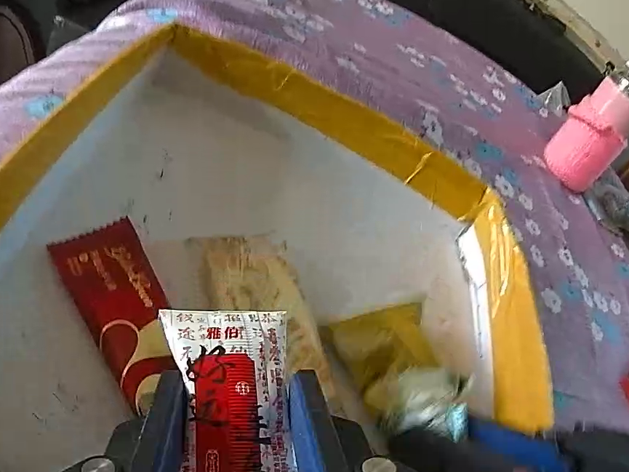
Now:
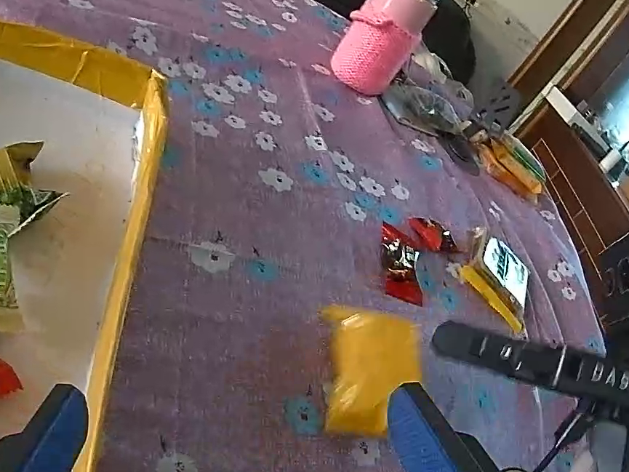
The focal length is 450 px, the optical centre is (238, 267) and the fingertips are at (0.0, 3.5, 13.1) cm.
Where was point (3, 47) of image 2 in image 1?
[331, 123]
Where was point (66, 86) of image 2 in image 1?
[397, 184]
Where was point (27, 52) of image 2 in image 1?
[361, 136]
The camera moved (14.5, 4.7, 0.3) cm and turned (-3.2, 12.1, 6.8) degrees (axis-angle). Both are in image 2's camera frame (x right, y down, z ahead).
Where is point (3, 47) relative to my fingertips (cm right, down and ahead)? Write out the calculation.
In image 1: (331, 123)
Lens distortion: too large to triangulate
Depth by eye ≈ 23.8 cm
Right of the camera ≈ -15.3 cm
Down from the camera ≈ -14.4 cm
From the fingertips = (right, down, depth) − fingertips = (-15.3, -14.4, 23.8) − (0.0, 3.5, 13.1) = (-15.3, -17.9, 10.7) cm
Between the fingers? no
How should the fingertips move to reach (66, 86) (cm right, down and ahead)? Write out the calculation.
In image 1: (397, 184)
Lens distortion: too large to triangulate
Depth by eye ≈ 25.9 cm
Right of the camera ≈ -11.1 cm
Down from the camera ≈ -11.8 cm
From the fingertips = (right, down, depth) − fingertips = (-11.1, -11.8, 25.9) − (0.0, 3.5, 13.1) = (-11.1, -15.3, 12.8) cm
Between the fingers? no
